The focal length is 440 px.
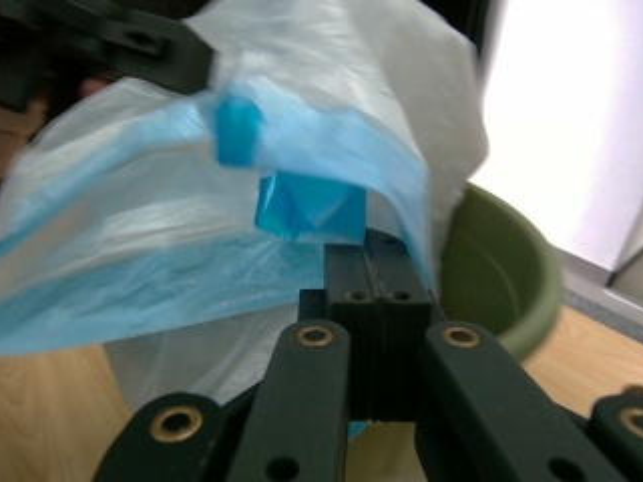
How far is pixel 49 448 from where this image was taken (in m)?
0.312

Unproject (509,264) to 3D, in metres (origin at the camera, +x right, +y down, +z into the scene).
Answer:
(0.101, 0.012, 0.233)

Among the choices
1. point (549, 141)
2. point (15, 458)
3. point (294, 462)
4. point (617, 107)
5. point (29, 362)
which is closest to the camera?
point (294, 462)

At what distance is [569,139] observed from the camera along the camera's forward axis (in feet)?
5.157

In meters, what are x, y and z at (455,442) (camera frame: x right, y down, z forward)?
(0.020, 0.029, 0.063)

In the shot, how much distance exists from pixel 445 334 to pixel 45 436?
1.175 ft

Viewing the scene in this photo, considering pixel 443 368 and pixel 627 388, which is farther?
pixel 627 388

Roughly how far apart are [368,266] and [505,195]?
189.1 centimetres

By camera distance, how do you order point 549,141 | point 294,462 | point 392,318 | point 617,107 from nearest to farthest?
point 294,462 < point 392,318 < point 617,107 < point 549,141

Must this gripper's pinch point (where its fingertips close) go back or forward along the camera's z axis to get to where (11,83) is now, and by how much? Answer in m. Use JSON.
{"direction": "forward", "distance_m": 0.049}

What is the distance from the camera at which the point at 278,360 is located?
64mm

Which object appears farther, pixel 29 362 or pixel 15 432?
pixel 29 362

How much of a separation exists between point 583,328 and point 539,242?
32.6 centimetres

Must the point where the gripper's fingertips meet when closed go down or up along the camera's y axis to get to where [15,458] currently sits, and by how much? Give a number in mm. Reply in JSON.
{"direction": "down", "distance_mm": 146}

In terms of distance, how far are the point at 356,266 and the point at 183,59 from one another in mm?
111

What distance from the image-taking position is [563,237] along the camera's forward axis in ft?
5.628

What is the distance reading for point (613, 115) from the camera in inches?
57.36

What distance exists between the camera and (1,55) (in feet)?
0.536

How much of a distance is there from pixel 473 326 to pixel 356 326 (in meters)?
0.020

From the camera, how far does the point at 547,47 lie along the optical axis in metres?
1.510

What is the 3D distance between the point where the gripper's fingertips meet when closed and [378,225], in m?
0.016

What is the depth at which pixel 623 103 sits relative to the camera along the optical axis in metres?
1.426

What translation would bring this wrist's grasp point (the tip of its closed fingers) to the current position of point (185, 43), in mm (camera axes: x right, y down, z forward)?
(-58, -78, 45)

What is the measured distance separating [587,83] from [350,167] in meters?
1.717

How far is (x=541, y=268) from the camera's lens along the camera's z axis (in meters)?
0.196

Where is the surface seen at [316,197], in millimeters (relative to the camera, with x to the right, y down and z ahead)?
(-1, -11, 112)

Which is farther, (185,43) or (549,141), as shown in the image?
(549,141)
